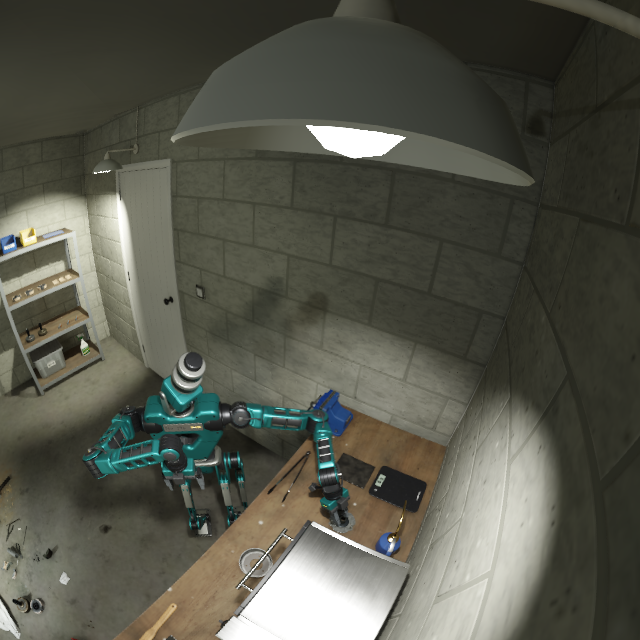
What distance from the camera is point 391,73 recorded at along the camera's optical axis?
0.081 m

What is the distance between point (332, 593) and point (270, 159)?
1621mm

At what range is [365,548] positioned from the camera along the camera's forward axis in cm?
66.9

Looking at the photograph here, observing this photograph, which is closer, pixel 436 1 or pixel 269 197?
pixel 436 1

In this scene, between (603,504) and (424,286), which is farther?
(424,286)

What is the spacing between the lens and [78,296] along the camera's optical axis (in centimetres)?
270.8

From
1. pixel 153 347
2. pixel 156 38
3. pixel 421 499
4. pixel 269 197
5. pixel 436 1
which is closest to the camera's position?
pixel 436 1

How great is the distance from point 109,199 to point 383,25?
2.995 metres

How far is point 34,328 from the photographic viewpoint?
2.250 m

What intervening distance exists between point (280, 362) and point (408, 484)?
978 mm

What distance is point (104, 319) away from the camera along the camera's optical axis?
3150 millimetres

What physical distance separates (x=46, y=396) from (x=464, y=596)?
3630 mm

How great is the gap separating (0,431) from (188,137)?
11.677ft

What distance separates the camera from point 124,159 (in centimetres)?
183.9

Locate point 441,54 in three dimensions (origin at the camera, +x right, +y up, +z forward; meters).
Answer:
(0.053, 0.116, 0.089)

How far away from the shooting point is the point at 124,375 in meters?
2.716

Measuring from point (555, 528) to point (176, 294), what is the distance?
7.441 feet

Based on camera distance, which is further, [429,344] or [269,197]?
[269,197]

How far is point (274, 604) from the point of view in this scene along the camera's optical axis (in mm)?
507

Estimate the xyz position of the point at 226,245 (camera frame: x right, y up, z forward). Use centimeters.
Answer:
(-52.0, 41.5, 160.4)

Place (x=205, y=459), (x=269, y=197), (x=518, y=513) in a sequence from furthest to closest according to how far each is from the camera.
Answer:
(x=269, y=197) > (x=205, y=459) > (x=518, y=513)

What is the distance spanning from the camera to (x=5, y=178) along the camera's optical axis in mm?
1523

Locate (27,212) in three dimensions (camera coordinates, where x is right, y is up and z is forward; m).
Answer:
(-2.909, 1.069, 1.882)
